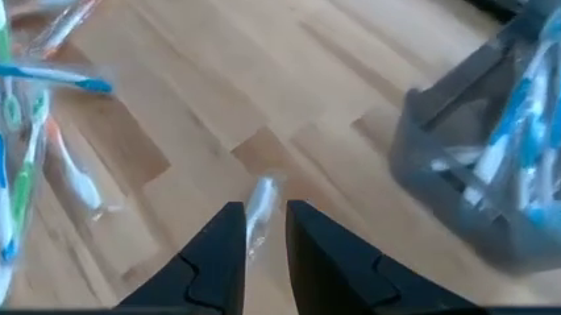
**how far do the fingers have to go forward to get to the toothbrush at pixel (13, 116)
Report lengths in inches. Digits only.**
9.9

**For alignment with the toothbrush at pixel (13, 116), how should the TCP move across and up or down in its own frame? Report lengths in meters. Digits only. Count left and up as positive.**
(+0.198, -0.052)

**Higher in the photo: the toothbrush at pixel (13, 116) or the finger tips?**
the toothbrush at pixel (13, 116)

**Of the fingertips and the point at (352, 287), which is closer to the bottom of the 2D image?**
the point at (352, 287)

